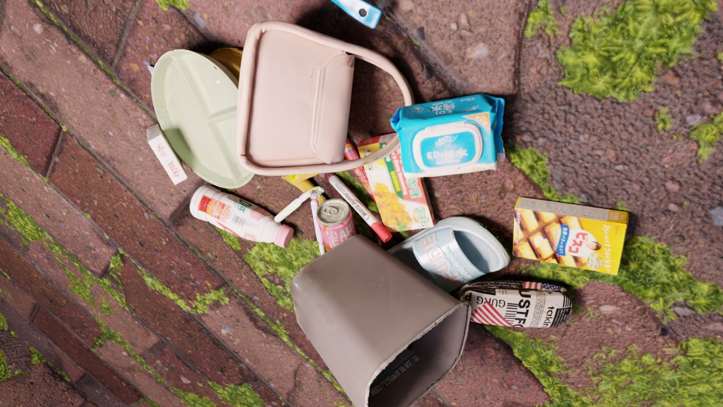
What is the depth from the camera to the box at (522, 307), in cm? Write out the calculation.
Opposite edges: (460, 299), (572, 303)
Real span parallel to the image plane ≈ 16.9 cm
Apparent span = √((572 − 460)² + (303 − 299)²) = 112 px
Focal length ≈ 520 px
Distance = focal length × real span ÷ apparent span = 520 × 16.9 ÷ 112 = 78.5 cm
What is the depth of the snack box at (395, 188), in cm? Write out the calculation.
Opposite edges: (379, 135), (412, 230)
Real span parallel to the image plane ≈ 15.0 cm
Apparent span = √((412 − 379)² + (230 − 135)²) = 101 px
Distance = focal length × real span ÷ apparent span = 520 × 15.0 ÷ 101 = 77.2 cm
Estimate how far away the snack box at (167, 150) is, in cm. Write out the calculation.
Opposite edges: (149, 127), (181, 182)
Real span parallel to the image plane ≈ 11.3 cm
Apparent span = √((181 − 149)² + (182 − 127)²) = 64 px
Distance = focal length × real span ÷ apparent span = 520 × 11.3 ÷ 64 = 91.8 cm
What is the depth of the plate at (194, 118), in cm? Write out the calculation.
Opposite edges: (187, 49), (211, 183)
Real span parallel to the image plane ≈ 21.4 cm
Apparent span = √((211 − 187)² + (183 − 49)²) = 136 px
Distance = focal length × real span ÷ apparent span = 520 × 21.4 ÷ 136 = 81.8 cm
